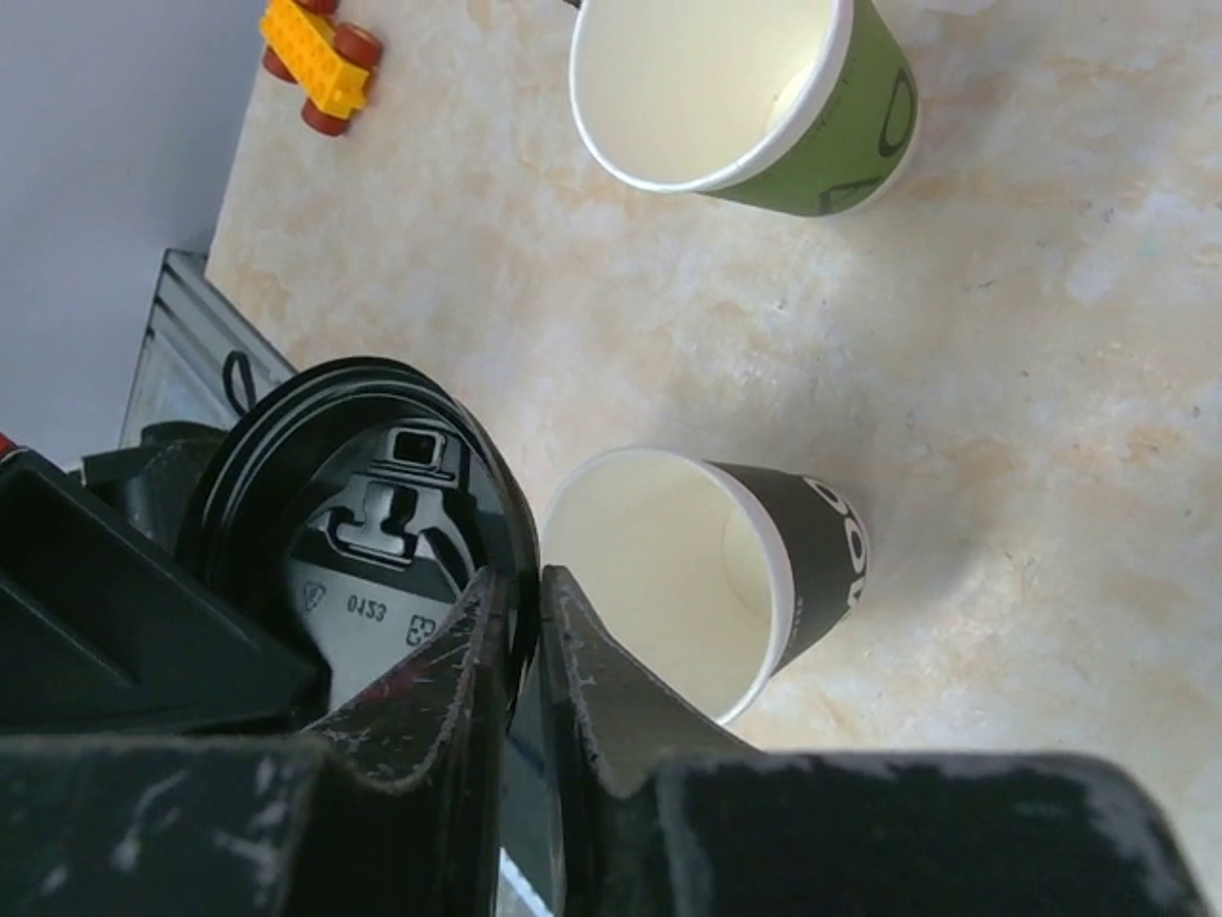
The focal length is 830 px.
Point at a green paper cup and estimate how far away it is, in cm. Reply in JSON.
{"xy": [741, 100], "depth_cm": 30.9}
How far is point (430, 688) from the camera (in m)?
0.09
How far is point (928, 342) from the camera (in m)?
0.30
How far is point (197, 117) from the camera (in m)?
0.64
